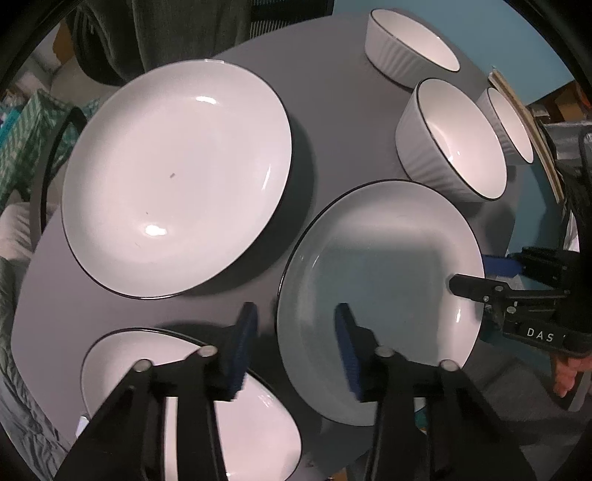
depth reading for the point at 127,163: 11.5 cm
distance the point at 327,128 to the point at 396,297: 13.5 cm
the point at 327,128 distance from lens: 15.2 cm
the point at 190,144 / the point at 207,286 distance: 9.2 cm
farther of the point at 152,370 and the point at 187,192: the point at 187,192
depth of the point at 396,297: 15.1 cm
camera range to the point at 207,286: 13.3 cm
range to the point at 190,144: 12.3 cm
